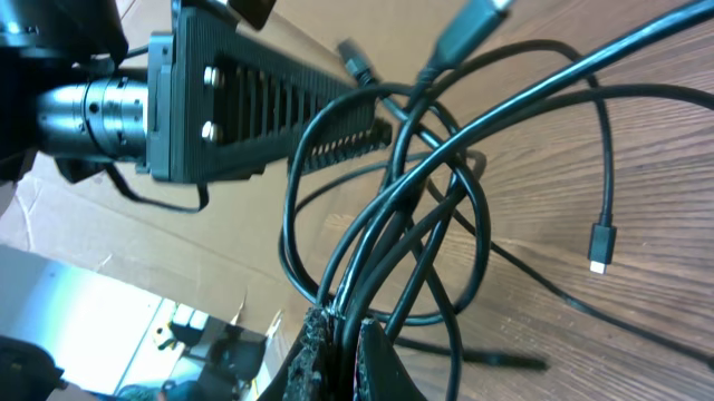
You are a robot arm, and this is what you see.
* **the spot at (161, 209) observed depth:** 889 mm
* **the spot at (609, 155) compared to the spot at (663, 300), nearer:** the spot at (663, 300)
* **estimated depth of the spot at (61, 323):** 3100 mm
